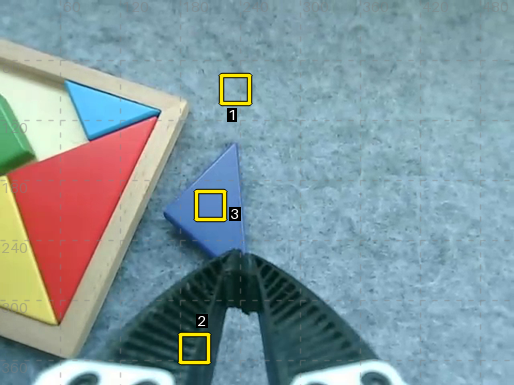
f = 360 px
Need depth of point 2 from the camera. 81 mm
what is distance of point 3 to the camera 157 mm
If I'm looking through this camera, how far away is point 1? 188 mm
